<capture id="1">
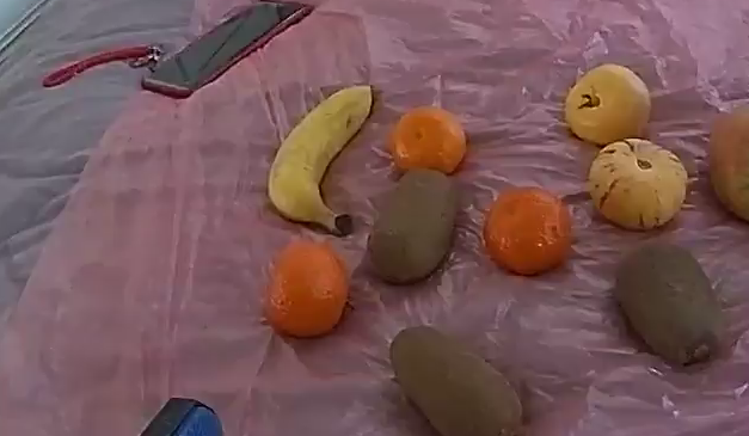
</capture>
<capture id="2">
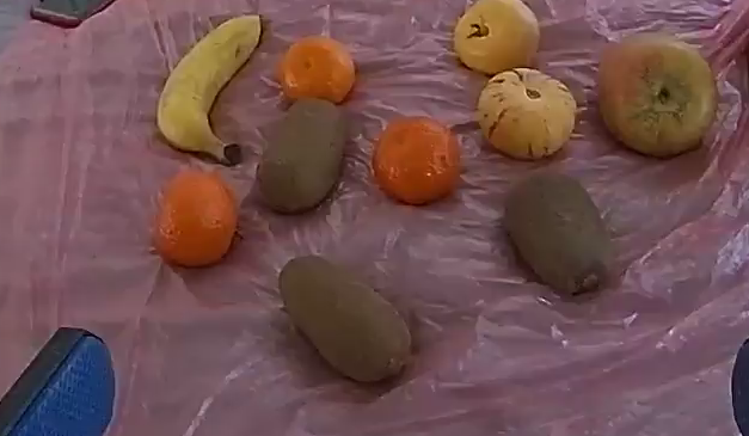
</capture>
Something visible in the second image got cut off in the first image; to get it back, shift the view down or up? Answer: down
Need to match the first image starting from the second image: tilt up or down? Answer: up
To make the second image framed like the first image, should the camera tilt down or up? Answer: up
